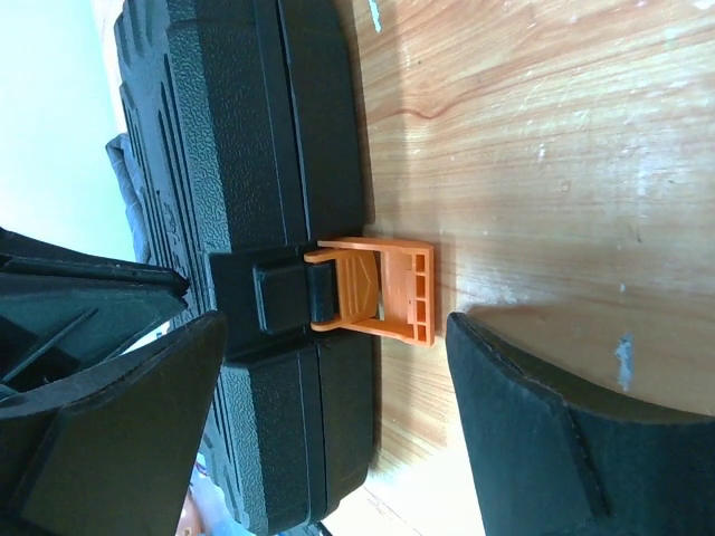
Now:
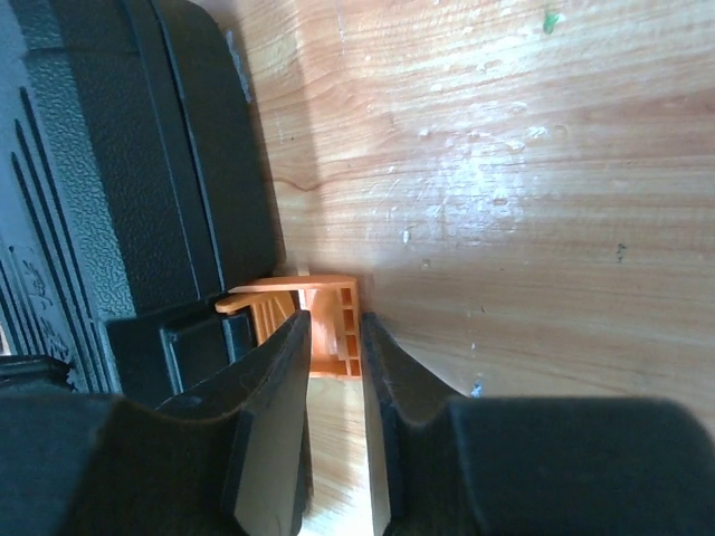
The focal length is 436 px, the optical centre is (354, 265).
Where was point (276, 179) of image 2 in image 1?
[401, 111]
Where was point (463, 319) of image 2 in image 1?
[609, 254]
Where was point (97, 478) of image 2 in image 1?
on the gripper
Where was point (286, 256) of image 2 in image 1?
[405, 195]
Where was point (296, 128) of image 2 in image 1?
[424, 50]
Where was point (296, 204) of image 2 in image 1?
[420, 136]
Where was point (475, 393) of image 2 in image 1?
[621, 351]
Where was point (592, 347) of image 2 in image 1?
out of view
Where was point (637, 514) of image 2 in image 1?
on the gripper
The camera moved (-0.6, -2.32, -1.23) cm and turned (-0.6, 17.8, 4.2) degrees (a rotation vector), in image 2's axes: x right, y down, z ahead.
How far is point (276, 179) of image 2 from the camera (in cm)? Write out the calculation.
Same point in image 1: (401, 111)
Lens distortion: small
Corrected for the turn = (401, 111) rotated by (0.6, -17.8, -4.2) degrees = (252, 105)
Shift in y = 105 - 179 = -74 px
Pixels from centre = 105 - 265 = -160 px
Depth = (focal length × move down - pixels from centre × move ahead) / shift = (436 × (-2.32) - (-160) × (-1.23)) / (-74) = (-1011.52 - 196.8) / (-74) = -1208.32 / (-74) = 16.3 cm
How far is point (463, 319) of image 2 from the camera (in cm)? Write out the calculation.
Same point in image 1: (609, 254)
Lens distortion: small
Corrected for the turn = (609, 254) rotated by (0.6, -17.8, -4.2) degrees = (450, 239)
Shift in y = 239 - 319 = -80 px
Pixels from centre = 239 - 265 = -26 px
Depth = (focal length × move down - pixels from centre × move ahead) / shift = (436 × (-2.32) - (-26) × (-1.23)) / (-80) = (-1011.52 - 31.98) / (-80) = -1043.5 / (-80) = 13.0 cm
